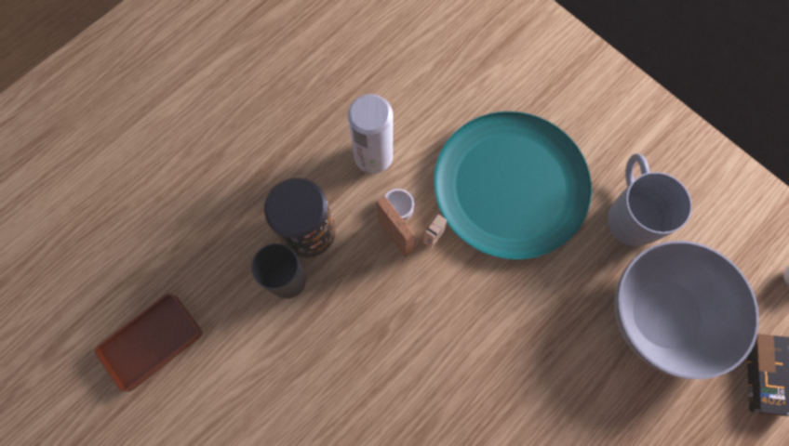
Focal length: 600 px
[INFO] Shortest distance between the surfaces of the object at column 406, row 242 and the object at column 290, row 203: 2.3in
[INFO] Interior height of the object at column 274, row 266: 3.2in
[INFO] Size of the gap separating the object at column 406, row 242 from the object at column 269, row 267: 4.5in
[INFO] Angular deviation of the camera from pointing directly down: 16°
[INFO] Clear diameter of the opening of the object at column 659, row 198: 3.0in
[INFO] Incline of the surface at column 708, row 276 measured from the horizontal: 50°
